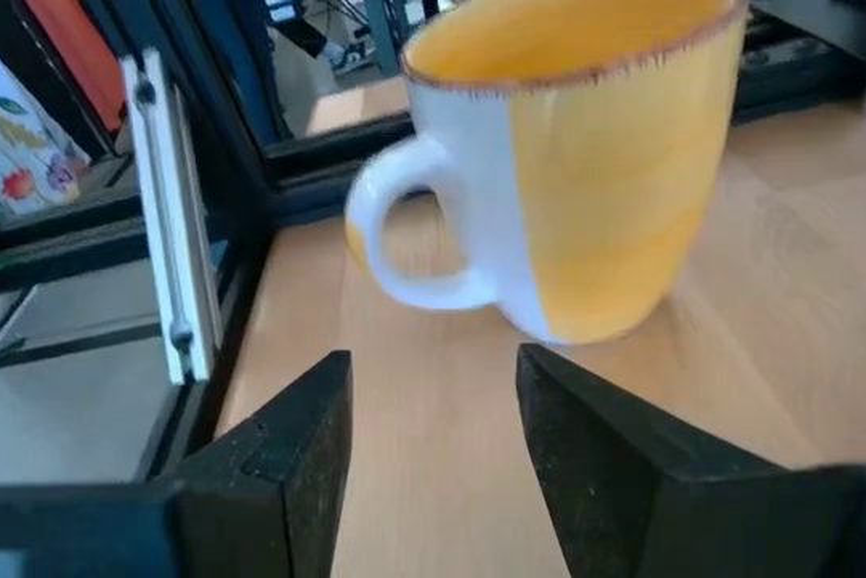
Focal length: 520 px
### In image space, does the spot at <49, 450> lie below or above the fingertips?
below

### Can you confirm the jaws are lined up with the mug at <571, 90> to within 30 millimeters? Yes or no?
no

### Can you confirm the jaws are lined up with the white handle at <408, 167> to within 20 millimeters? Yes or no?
no

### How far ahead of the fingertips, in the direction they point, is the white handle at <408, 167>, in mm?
about 50 millimeters

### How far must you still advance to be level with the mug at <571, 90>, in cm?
about 2.8 centimeters

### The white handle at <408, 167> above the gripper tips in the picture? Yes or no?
yes

